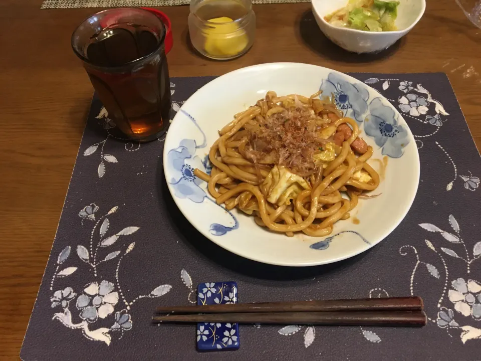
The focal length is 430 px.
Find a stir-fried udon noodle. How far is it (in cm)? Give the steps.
Pixel: (290, 165)
Endpoints: (196, 169), (376, 172)
Size in the image = sqrt((376 - 196)^2 + (172 - 169)^2) = 180 px
True size: about 17.1 cm
Depth = focal length * true size / size in the image = 430 * 17.1 / 180 = 40.9 cm
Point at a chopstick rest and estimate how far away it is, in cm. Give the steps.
Pixel: (217, 329)
Endpoints: (217, 282), (217, 350)
Size in the image = 350 - 282 = 68 px
True size: about 5.3 cm
Depth = focal length * true size / size in the image = 430 * 5.3 / 68 = 33.5 cm
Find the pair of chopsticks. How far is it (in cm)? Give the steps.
Pixel: (306, 313)
Endpoints: (152, 319), (423, 311)
Size in the image = sqrt((423 - 152)^2 + (319 - 311)^2) = 271 px
True size: about 20.9 cm
Depth = focal length * true size / size in the image = 430 * 20.9 / 271 = 33.2 cm
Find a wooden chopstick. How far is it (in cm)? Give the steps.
Pixel: (308, 318)
Endpoints: (152, 318), (427, 320)
Size in the image = sqrt((427 - 152)^2 + (320 - 318)^2) = 275 px
True size: about 21.2 cm
Depth = focal length * true size / size in the image = 430 * 21.2 / 275 = 33.1 cm
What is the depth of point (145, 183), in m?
0.425
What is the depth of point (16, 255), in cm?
38.6
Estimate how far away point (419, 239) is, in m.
0.383
